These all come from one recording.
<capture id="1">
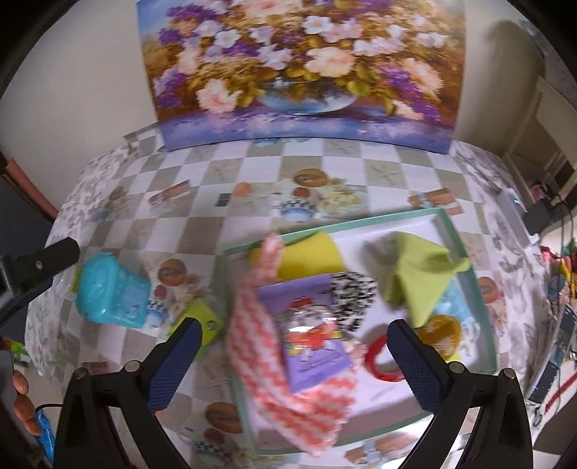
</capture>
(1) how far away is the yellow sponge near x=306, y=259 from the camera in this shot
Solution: Around 8.9in
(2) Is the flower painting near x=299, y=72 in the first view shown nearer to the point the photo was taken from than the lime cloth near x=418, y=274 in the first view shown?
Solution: No
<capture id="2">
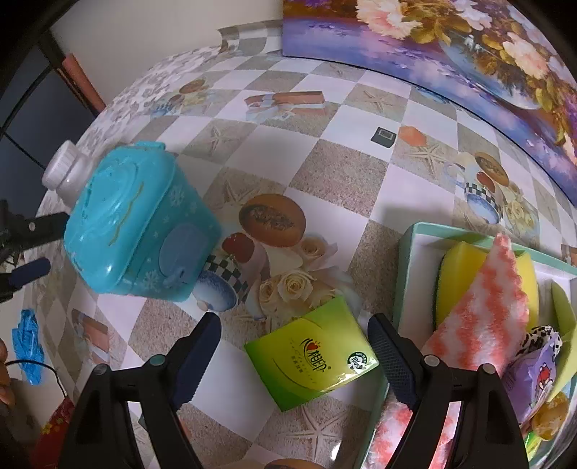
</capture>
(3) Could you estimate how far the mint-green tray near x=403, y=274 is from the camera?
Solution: Around 4.5in
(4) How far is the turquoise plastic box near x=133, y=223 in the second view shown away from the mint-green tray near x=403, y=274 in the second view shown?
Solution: Around 5.5in
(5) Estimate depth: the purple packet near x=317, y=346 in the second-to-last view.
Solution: Around 6.3in
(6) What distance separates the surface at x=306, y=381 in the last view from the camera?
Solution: Around 4.1in
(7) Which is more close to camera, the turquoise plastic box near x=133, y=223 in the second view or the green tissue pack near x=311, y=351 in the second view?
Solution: The turquoise plastic box
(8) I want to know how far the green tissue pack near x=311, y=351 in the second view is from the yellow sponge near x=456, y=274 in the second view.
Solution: Around 3.7in
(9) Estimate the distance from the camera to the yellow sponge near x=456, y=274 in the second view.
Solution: Around 4.1in
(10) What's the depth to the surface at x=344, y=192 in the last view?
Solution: Around 6.3in
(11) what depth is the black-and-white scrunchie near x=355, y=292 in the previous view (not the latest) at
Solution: Around 7.4in
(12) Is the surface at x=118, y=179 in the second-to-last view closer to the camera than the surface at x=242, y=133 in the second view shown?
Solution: No
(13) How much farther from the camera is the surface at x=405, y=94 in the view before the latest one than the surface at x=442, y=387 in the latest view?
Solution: 8.2in
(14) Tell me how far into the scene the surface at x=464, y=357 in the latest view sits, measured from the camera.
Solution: Around 2.8in
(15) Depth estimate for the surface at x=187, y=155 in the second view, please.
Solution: Around 7.7in
